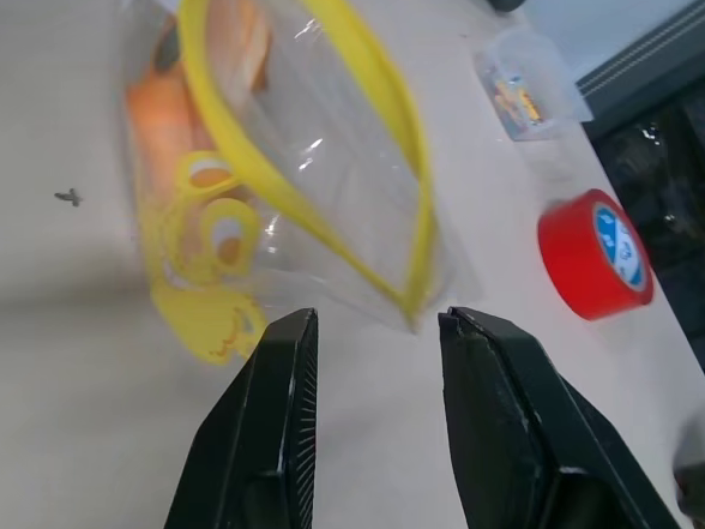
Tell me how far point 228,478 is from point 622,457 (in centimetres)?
5.0

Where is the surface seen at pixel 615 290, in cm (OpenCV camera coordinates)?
(20.7, 2.1, 37.6)

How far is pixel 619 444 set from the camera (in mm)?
62

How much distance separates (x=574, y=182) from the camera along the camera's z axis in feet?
1.655

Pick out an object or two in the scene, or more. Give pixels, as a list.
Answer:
- orange mass (169,120)

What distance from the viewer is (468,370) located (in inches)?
3.06

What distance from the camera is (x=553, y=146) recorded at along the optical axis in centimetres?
50.4

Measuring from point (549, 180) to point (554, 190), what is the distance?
11 mm

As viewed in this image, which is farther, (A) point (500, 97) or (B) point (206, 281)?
(A) point (500, 97)

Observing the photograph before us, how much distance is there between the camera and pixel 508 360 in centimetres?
7.2

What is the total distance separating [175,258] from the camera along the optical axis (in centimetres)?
16.5

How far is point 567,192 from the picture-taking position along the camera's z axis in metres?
0.485

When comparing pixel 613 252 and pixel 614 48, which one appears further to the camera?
pixel 614 48

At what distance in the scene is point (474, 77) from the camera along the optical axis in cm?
44.9

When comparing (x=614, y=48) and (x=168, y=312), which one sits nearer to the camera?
(x=168, y=312)

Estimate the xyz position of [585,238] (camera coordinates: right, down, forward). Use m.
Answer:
(0.185, -0.021, 0.380)

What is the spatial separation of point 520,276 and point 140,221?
11.27 inches

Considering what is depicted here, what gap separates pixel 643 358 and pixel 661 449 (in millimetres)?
84
